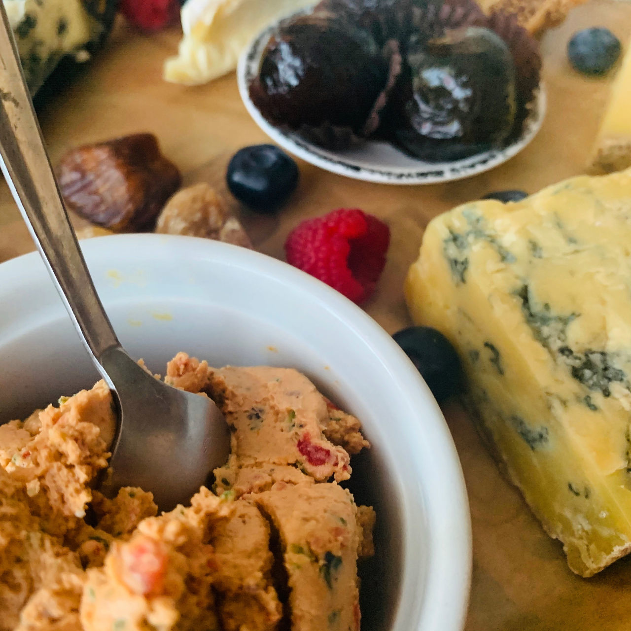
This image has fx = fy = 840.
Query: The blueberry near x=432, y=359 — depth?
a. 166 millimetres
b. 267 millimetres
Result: a
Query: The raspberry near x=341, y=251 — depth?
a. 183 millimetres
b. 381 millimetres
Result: a
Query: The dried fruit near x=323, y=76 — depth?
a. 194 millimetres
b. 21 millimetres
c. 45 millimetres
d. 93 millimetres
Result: a
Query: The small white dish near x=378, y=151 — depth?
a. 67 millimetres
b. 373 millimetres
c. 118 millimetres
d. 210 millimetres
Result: d
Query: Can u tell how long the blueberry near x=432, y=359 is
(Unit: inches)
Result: 0.6 inches
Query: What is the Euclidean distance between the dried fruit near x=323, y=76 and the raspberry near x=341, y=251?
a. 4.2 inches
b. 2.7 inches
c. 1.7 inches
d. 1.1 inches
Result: c
